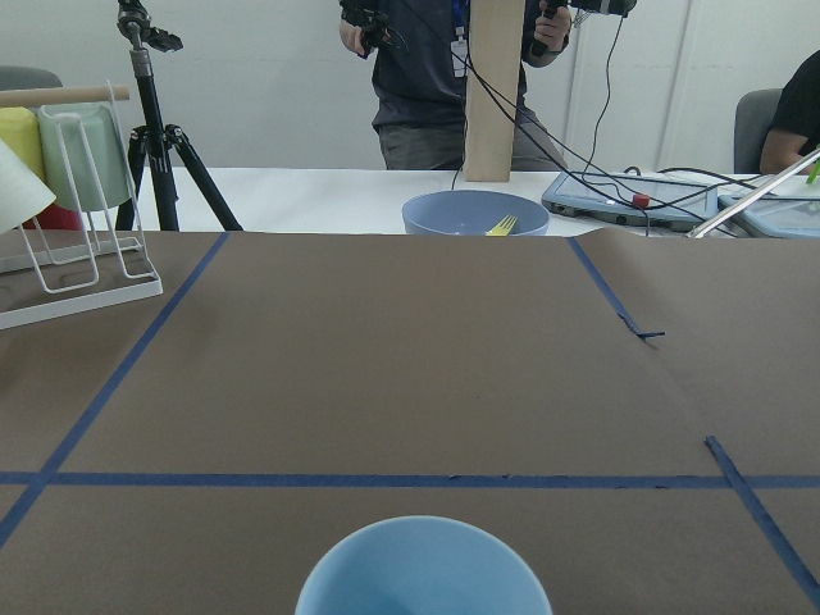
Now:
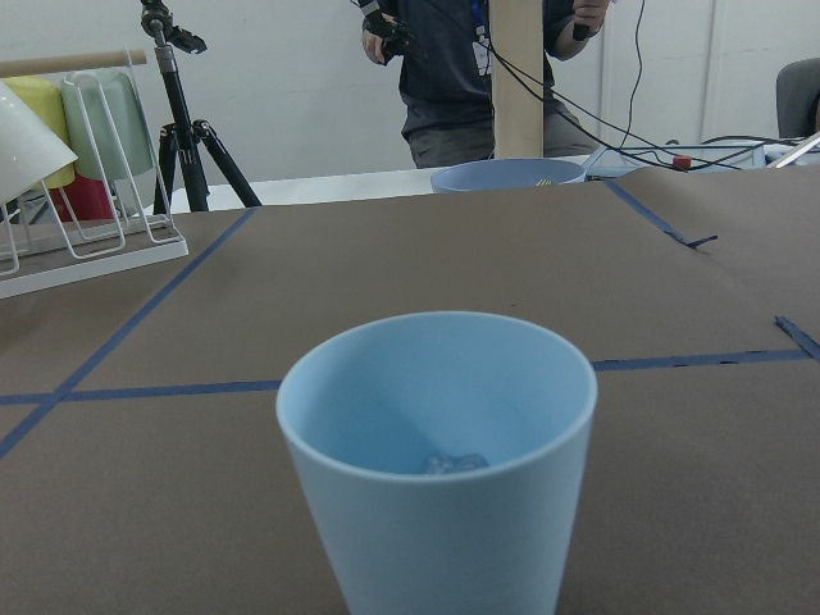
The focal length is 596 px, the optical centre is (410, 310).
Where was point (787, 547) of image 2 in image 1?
out of view
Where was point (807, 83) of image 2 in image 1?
[763, 115]
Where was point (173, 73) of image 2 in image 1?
[148, 78]
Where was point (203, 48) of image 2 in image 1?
[178, 46]
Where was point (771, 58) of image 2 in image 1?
[734, 77]
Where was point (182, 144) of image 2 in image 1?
[154, 151]
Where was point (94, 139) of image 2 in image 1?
[71, 174]
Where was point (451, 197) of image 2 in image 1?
[421, 242]
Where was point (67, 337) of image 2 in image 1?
[46, 397]
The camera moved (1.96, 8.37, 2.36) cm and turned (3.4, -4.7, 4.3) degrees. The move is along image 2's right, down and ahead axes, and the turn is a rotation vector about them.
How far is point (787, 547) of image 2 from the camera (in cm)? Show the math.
Match in image 1: out of view, so can't triangulate
Estimated depth ≈ 19.4 cm
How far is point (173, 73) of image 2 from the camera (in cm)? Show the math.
Match in image 1: (148, 78)
Lens distortion: small
With the camera's turn undone = (148, 78) rotated by (-3.4, 4.7, -4.3) degrees = (195, 142)
Disparity in y = 142 − 73 = 69 px
Pixels from centre = 142 − 310 = -168 px
Depth = (focal length × move down − pixels from centre × move ahead) ÷ disparity = (596 × 8.37 − (-168) × 2.36) ÷ 69 = (4988.52 − (-396.48)) ÷ 69 = 5385 ÷ 69 = 78.0 cm
